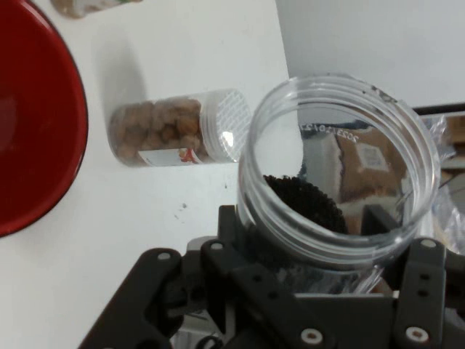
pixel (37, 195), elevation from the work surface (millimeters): 53
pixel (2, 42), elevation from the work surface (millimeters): 34
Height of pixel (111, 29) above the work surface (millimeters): 0
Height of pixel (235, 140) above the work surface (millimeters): 120
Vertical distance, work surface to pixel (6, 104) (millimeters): 17
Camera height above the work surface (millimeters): 301
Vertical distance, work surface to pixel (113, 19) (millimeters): 0
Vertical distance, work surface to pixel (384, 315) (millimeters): 278
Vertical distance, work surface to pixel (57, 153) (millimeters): 49
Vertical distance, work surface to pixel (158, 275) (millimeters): 220
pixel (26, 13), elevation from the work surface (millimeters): 58
